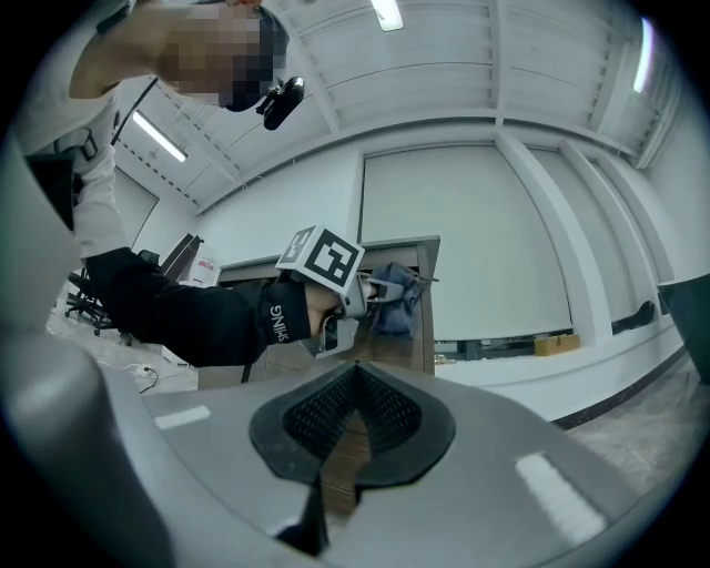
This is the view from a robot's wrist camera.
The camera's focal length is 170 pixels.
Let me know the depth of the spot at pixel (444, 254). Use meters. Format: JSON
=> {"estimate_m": 1.05}
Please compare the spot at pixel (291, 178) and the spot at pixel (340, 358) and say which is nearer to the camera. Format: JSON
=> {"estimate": "spot at pixel (340, 358)"}
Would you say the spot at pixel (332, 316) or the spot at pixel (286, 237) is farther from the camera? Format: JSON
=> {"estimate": "spot at pixel (286, 237)"}
